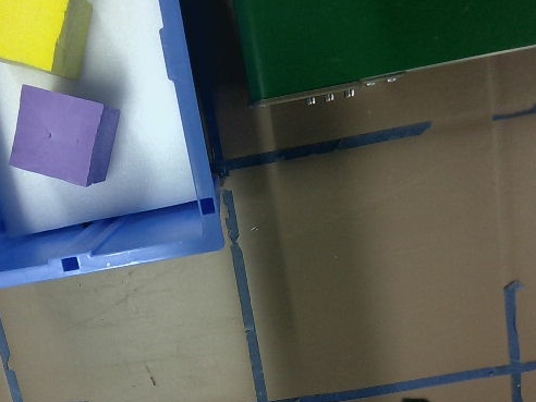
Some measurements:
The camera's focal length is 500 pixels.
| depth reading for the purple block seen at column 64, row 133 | 35.6 cm |
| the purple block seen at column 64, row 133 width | 7.3 cm |
